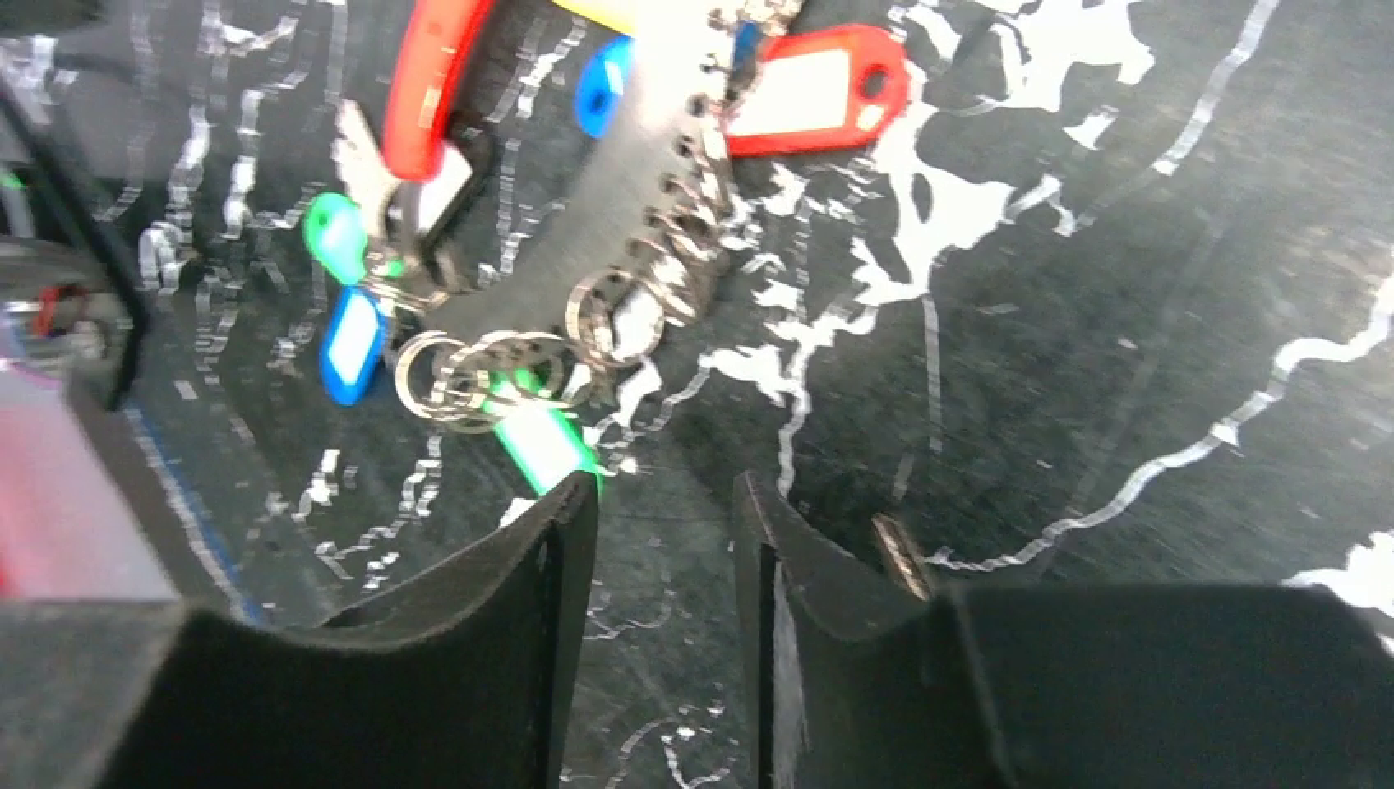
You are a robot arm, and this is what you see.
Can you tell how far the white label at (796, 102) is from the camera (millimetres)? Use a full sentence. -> The white label at (796, 102) has a depth from the camera of 140 millimetres.
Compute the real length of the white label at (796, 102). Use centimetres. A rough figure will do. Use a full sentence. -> Measured along its longest side, the white label at (796, 102) is about 2 centimetres.
